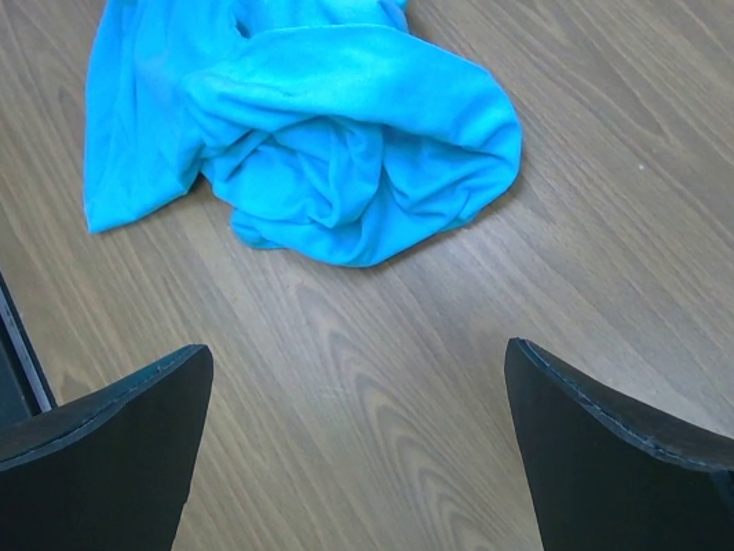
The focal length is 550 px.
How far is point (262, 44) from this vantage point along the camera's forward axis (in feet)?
0.893

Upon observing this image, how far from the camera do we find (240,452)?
0.319m

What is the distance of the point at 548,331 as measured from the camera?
28.2 centimetres

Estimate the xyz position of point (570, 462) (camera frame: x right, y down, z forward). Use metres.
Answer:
(0.039, 0.035, 0.101)

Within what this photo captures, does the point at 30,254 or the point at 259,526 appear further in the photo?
the point at 30,254

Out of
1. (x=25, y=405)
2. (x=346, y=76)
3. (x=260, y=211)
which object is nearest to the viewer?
(x=346, y=76)

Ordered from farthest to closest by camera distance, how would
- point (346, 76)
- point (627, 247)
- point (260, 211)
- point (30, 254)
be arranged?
point (30, 254), point (260, 211), point (627, 247), point (346, 76)

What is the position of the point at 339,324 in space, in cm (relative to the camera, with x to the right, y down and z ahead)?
(-1.6, 2.8, 31.6)

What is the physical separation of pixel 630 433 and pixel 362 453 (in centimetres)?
23.1

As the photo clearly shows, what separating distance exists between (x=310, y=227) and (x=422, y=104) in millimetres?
88

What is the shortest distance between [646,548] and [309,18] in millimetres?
260

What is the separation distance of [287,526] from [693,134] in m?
0.305

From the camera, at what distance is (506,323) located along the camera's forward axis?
28.9 centimetres

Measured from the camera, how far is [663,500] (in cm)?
6.8

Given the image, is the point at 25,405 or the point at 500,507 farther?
the point at 25,405

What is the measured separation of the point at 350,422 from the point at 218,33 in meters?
0.226

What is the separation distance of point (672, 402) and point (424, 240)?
0.494 feet

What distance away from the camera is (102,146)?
0.383 metres

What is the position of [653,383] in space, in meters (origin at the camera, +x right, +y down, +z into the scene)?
(0.141, 0.053, 0.262)

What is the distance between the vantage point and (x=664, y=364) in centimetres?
26.3

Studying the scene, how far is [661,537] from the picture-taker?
2.70 inches

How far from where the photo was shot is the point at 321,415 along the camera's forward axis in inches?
12.17
